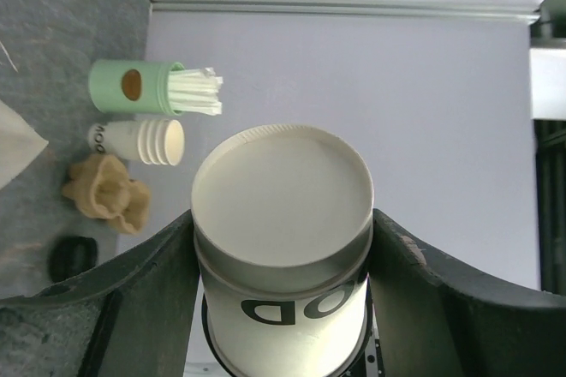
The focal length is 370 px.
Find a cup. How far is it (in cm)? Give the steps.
Position in the image: (283, 186)
Endpoints: (196, 251), (368, 251)
Apparent span = 368 - 196 = 172 px
True span ≈ 5.8 cm
Distance = focal length * true span / apparent span = 370 * 5.8 / 172 = 12.5 cm
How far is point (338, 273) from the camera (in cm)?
11.9
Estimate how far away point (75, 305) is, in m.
0.060
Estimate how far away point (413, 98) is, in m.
0.880
